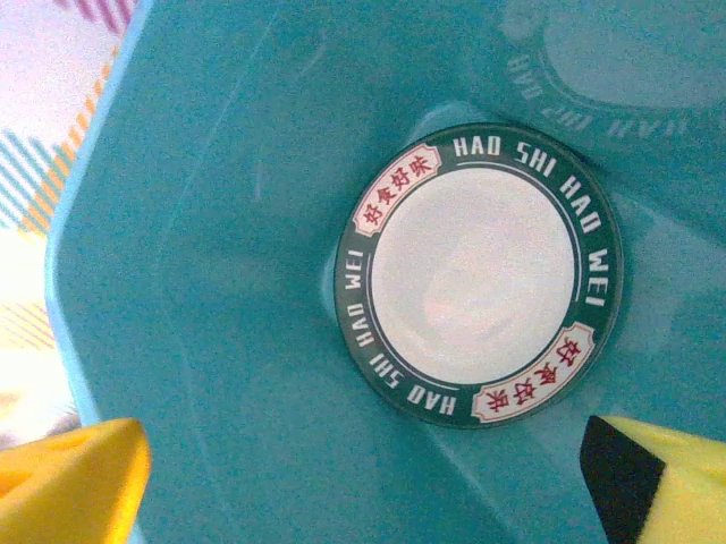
Pushing it toward the image centre, which direction does the dark green rimmed plate at (482, 278) go: left or right?
a) right
b) left
b
Assuming x increases rightward, does the dark green rimmed plate at (482, 278) have a smaller x-coordinate than the image's centre pixel?
a) yes
b) no
b
